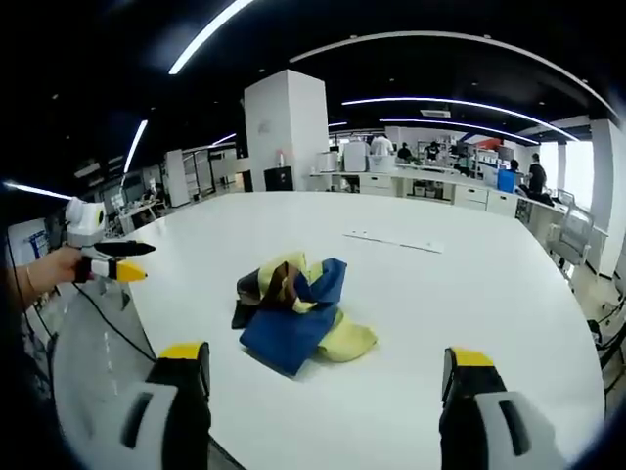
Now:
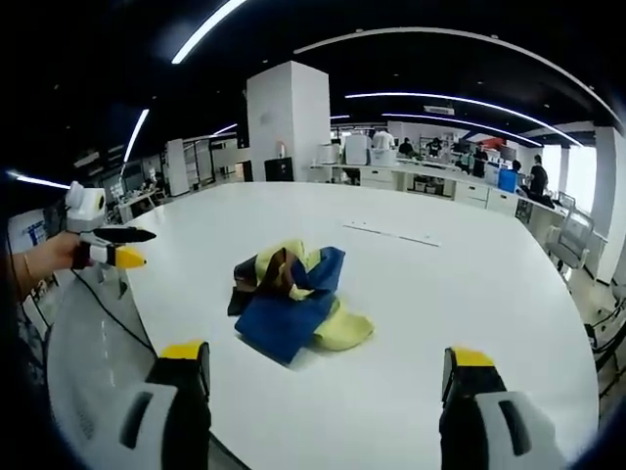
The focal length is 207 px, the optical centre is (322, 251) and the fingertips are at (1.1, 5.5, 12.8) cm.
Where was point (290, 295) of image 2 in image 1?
[294, 308]
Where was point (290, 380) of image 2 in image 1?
[294, 391]
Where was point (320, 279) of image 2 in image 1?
[323, 292]
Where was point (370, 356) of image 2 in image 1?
[373, 366]
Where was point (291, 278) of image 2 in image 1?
[294, 292]
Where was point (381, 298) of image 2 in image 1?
[384, 307]
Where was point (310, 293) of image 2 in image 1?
[313, 305]
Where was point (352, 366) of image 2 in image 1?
[356, 376]
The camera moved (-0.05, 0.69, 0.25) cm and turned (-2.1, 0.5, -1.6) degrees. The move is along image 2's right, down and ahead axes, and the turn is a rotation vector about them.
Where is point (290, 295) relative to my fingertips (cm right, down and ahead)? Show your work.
Same point in image 1: (294, 308)
Lens distortion: small
Corrected for the turn = (294, 308) rotated by (2.1, -0.5, 1.6) degrees = (291, 299)
Parallax in y = 299 - 295 = 4 px, too small to triangulate
Depth: about 26.6 cm
Right of the camera: about -4.2 cm
Down from the camera: about 5.8 cm
From the fingertips = (right, down, depth) - fingertips = (-4.2, 5.8, 26.6) - (1.1, 5.5, 12.8) = (-5.3, 0.3, 13.8) cm
Between the fingers? no
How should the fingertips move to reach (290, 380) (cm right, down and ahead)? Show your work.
Same point in image 1: (294, 391)
Lens distortion: too large to triangulate
Depth: about 20.6 cm
Right of the camera: about -3.8 cm
Down from the camera: about 15.1 cm
From the fingertips = (right, down, depth) - fingertips = (-3.8, 15.1, 20.6) - (1.1, 5.5, 12.8) = (-4.9, 9.6, 7.8) cm
Between the fingers? no
